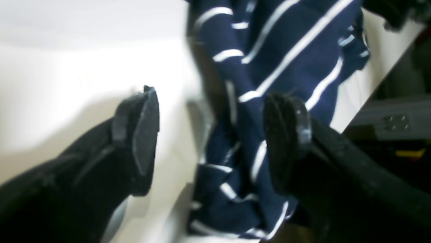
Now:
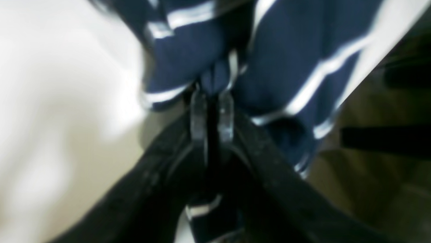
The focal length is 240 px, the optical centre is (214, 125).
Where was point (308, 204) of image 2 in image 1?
on the gripper
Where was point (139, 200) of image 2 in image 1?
on the gripper
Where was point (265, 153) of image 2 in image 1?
on the gripper
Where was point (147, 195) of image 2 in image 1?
on the gripper
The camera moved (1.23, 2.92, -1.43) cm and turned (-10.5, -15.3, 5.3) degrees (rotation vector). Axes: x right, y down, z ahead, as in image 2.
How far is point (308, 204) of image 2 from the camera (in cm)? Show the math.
In image 1: it moves with the camera, so can't triangulate
Estimated depth ~ 6.0 cm
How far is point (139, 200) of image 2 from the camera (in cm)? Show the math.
In image 1: it moves with the camera, so can't triangulate
Estimated depth ~ 6.2 cm
